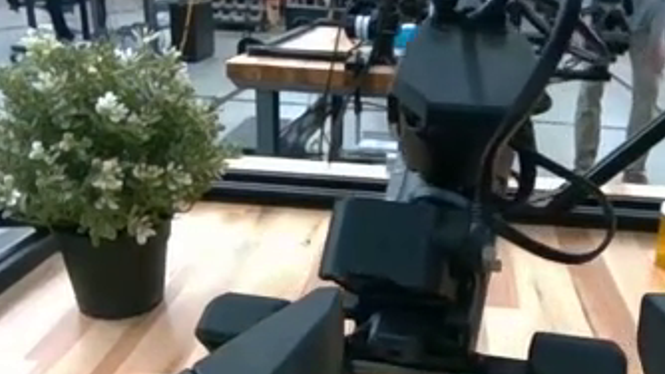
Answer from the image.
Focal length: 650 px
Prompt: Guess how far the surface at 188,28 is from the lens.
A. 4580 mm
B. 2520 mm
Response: A

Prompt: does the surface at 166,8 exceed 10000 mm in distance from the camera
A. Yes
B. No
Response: B

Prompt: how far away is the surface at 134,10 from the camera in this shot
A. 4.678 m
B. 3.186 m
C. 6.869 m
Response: A

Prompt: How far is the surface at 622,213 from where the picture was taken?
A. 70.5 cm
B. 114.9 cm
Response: A

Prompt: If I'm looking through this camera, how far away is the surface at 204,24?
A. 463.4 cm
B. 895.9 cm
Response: A

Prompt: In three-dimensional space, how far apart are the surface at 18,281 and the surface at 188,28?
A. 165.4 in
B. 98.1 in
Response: A

